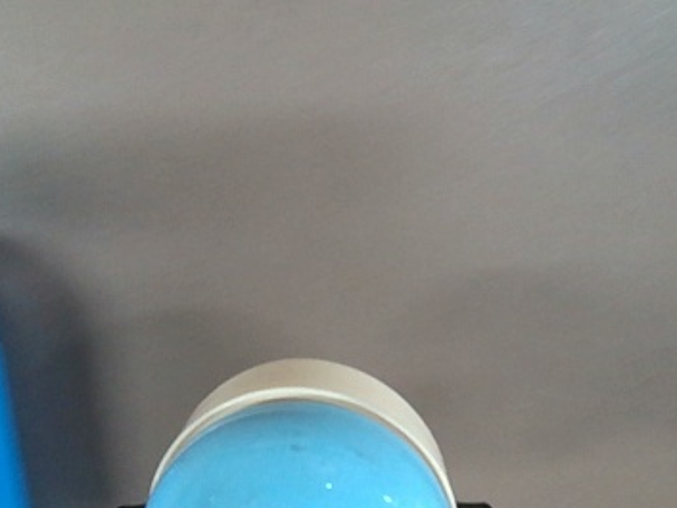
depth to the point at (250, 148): 22.7 cm
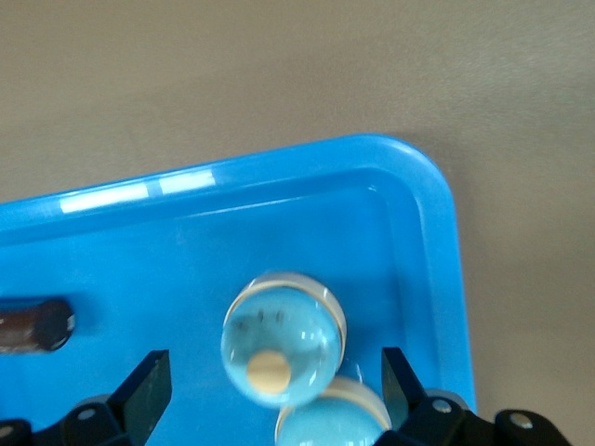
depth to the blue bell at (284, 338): 16.1 cm
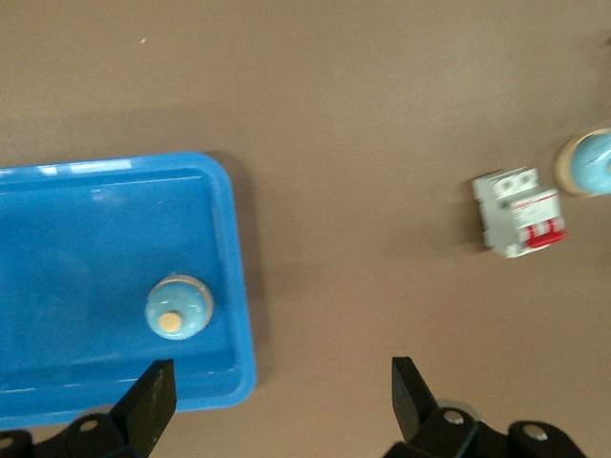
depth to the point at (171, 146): 35.4 cm
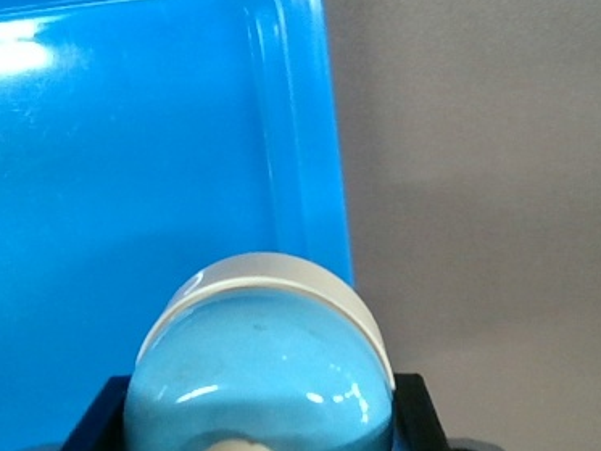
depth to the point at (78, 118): 21.7 cm
